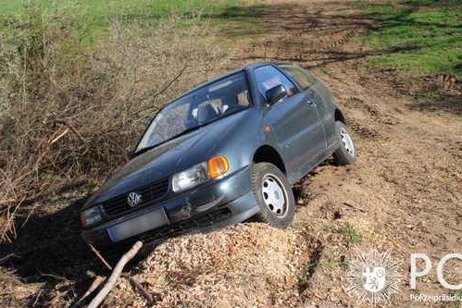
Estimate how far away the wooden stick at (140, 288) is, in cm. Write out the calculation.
Edges: (128, 275), (154, 303)
Real span ≈ 26.9 cm
Span in the image = √((154 − 128)² + (303 − 275)²) = 38 px
Focal length ≈ 520 px
Distance = focal length × real span / span in the image = 520 × 26.9 / 38 = 368.1 cm
